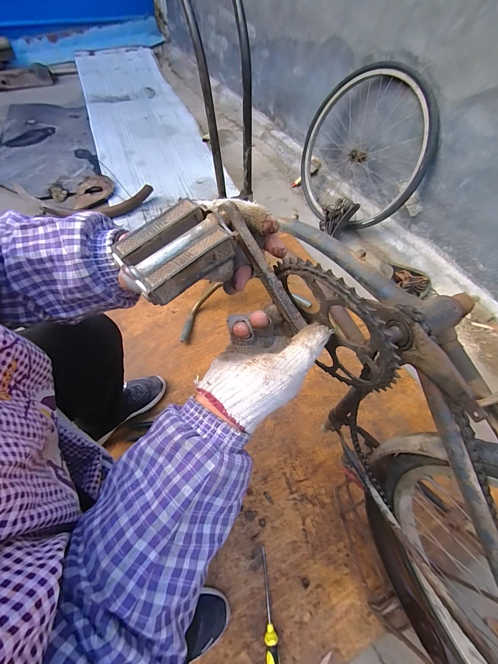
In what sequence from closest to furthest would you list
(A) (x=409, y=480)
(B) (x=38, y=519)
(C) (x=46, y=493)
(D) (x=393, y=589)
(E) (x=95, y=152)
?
(B) (x=38, y=519)
(C) (x=46, y=493)
(A) (x=409, y=480)
(D) (x=393, y=589)
(E) (x=95, y=152)

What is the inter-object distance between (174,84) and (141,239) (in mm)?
2641

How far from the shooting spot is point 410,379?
938mm

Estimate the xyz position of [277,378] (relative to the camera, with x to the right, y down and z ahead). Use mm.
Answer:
(26, 42, 253)

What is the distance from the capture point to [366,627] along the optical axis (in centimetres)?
60.6

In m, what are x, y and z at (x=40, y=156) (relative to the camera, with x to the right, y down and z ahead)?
(-1.149, -0.967, 1.529)

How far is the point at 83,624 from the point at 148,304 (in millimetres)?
932

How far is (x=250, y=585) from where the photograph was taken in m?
0.637

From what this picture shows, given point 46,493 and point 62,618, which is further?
point 46,493

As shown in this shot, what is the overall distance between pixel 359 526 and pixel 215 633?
1.293 feet

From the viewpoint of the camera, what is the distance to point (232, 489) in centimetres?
23.5

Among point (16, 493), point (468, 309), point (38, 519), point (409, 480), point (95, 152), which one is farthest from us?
point (95, 152)

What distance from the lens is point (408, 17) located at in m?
0.982

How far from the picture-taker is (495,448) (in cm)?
29.4

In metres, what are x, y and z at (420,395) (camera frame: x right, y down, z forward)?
(0.552, 0.206, 0.895)

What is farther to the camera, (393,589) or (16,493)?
(393,589)

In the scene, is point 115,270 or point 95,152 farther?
point 95,152

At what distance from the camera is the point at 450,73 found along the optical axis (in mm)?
949

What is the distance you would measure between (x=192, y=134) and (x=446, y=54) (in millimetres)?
1313

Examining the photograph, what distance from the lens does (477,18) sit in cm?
84.8

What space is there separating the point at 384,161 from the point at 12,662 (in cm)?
156.3

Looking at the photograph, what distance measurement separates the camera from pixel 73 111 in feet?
5.863

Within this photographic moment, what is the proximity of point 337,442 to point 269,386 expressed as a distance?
0.671 m
